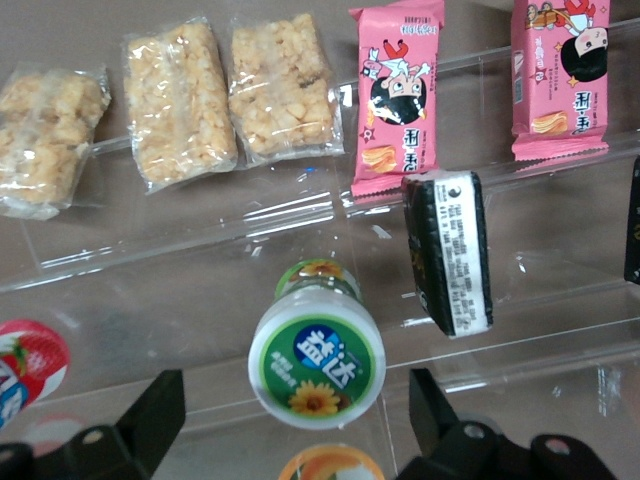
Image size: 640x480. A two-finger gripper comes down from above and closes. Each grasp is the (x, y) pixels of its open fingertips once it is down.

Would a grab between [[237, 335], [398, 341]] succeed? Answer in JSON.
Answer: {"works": true}

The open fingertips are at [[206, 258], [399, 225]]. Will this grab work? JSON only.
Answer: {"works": false, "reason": "misses"}

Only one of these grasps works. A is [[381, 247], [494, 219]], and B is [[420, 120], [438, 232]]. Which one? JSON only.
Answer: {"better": "A", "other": "finger_hits_object"}

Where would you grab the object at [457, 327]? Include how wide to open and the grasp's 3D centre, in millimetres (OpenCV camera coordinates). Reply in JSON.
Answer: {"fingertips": [[389, 255], [490, 239]], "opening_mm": 53, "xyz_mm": [60, 4, 199]}

